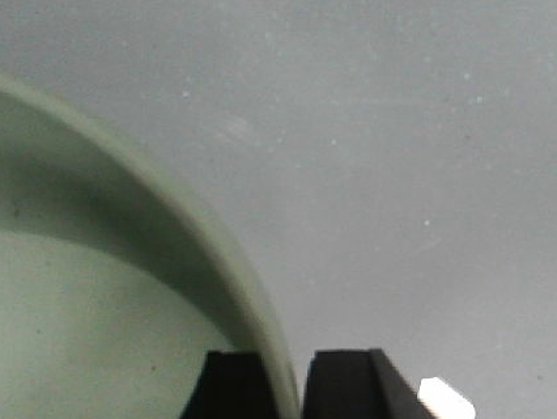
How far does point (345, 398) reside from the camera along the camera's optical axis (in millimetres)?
98

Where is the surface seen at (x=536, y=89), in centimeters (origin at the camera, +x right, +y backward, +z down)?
(6.9, -17.4, -3.2)

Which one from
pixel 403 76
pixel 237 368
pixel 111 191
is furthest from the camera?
pixel 403 76

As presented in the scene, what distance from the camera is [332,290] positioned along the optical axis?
0.185 metres

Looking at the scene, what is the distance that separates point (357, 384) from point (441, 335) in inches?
3.45

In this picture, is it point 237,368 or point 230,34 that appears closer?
point 237,368

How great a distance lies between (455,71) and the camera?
0.576ft

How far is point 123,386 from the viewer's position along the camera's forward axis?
0.527 ft

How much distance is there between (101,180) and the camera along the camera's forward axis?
0.483 feet

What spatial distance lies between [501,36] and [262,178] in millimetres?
75

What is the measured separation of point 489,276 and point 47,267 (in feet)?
0.386

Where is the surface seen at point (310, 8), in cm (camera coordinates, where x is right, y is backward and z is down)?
(0.9, -17.7, -5.4)

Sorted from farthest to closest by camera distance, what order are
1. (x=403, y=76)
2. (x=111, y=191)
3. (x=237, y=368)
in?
(x=403, y=76), (x=111, y=191), (x=237, y=368)

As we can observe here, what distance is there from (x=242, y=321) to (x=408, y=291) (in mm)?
49

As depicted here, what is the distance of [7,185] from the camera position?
0.150 meters

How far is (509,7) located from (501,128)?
32 millimetres

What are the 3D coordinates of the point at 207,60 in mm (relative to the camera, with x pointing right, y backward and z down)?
(-20, -181, -41)

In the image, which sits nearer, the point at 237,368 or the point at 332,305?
the point at 237,368

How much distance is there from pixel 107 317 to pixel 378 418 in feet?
0.285

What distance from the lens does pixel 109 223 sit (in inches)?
6.06

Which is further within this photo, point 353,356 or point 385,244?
point 385,244

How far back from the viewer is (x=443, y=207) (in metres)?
0.179

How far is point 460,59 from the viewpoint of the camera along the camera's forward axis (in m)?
0.175
